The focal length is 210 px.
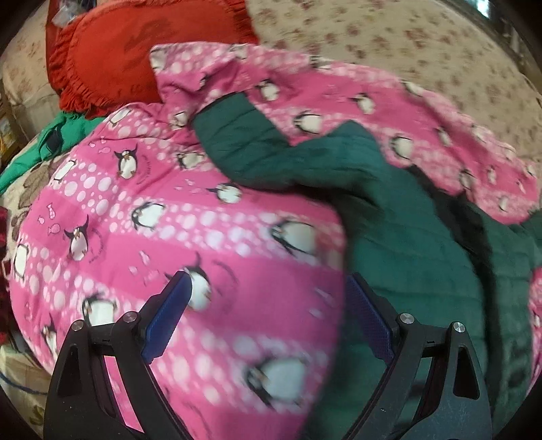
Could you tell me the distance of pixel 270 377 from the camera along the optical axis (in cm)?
13.1

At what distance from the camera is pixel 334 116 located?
1.101 feet

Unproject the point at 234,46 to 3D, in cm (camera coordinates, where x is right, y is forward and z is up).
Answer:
(-6.8, 30.3, 35.1)

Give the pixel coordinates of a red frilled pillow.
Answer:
(112,51)

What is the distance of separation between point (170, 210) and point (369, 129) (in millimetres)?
361

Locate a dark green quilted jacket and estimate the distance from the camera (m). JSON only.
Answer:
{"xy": [390, 217], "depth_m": 0.228}

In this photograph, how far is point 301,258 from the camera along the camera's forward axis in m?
0.204

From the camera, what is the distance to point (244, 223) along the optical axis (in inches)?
9.27

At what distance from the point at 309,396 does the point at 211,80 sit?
0.464 m

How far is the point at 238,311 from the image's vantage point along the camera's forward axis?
0.164 m

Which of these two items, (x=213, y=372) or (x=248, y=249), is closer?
(x=213, y=372)

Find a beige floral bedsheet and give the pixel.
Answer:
[407, 41]

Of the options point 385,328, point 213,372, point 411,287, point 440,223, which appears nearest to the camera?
point 385,328

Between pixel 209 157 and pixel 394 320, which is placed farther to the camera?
pixel 209 157

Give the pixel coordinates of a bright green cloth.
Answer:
(54, 135)

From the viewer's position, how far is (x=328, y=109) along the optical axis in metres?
0.334

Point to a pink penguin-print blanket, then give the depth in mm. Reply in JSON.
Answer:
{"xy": [176, 220], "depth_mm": 239}

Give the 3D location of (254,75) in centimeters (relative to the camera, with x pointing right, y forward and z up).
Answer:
(-2.6, 32.7, 27.8)

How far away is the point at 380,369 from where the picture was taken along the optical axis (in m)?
0.115

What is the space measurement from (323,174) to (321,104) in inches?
8.99

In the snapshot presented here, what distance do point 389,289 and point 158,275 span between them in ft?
0.724

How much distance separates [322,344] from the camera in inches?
6.04
